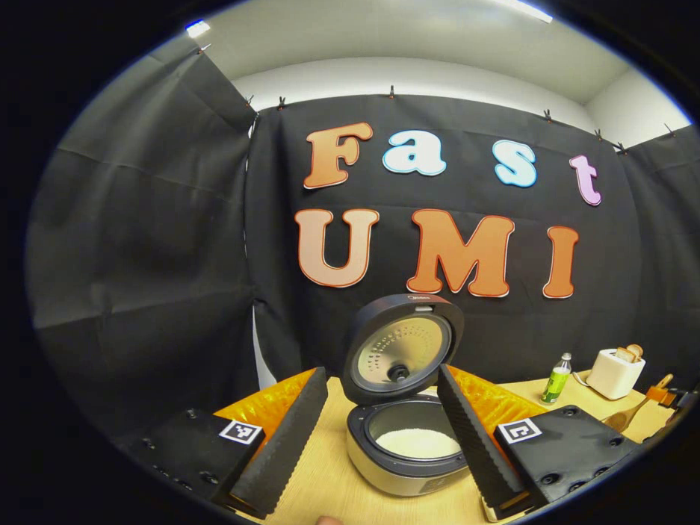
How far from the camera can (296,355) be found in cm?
98.1

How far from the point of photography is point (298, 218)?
0.878 metres

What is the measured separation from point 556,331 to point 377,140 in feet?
3.596

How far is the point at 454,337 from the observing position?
39.5 cm

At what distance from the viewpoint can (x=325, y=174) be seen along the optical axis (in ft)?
2.769

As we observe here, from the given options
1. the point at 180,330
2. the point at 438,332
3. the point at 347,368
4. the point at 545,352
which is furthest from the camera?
the point at 545,352

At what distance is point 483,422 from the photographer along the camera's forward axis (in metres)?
0.066

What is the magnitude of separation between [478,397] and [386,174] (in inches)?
32.53

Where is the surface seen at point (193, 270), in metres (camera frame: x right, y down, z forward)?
(-0.515, 0.026, 0.659)

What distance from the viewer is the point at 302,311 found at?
0.937 m

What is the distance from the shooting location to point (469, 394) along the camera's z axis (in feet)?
0.310

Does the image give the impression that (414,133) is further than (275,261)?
No

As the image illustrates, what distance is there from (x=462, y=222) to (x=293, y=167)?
68.4 centimetres

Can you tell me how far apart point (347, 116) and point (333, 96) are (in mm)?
189

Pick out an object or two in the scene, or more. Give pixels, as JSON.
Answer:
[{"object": "rice cooker", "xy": [412, 451]}]

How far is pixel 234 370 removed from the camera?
78.3cm

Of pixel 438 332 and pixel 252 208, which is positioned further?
pixel 252 208

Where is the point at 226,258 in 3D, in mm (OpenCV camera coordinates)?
(-470, -18, 822)
